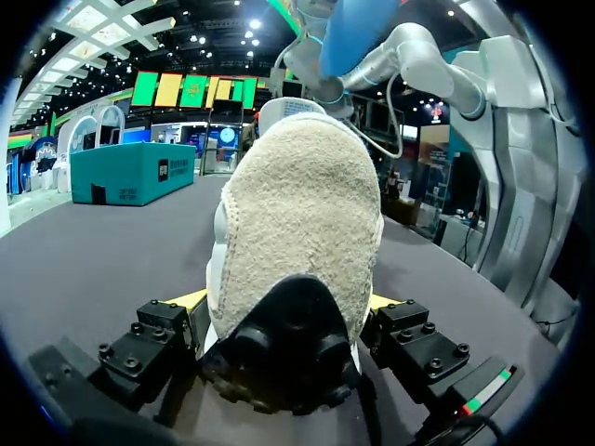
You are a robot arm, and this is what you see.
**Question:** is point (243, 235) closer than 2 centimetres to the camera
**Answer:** No

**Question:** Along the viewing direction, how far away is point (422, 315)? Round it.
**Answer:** Roughly 6 centimetres

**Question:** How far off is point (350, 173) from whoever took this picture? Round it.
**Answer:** Roughly 7 centimetres

